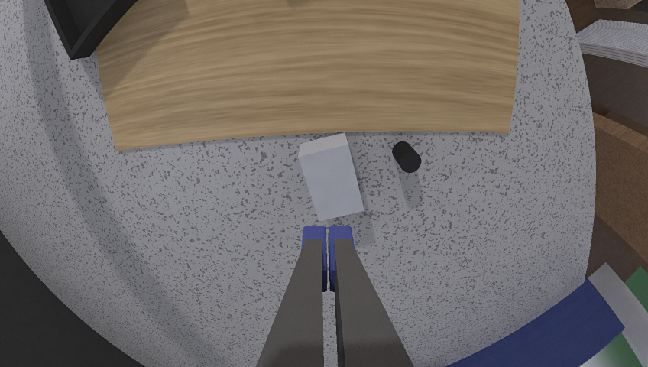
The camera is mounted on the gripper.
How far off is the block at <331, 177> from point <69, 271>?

Somewhere around 16.4 inches.

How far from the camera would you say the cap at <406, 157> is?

Roughly 6.8 inches.

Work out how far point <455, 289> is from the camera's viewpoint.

Roughly 10.7 inches from the viewpoint.

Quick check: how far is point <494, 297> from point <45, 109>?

Looks like 22.0 inches.

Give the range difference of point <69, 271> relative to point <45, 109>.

Point <69, 271> is farther by 4.1 inches.

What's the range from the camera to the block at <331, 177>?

Roughly 6.9 inches.

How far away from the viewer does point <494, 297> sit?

The depth is 11.3 inches.

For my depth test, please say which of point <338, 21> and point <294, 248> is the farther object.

The farther one is point <294, 248>.

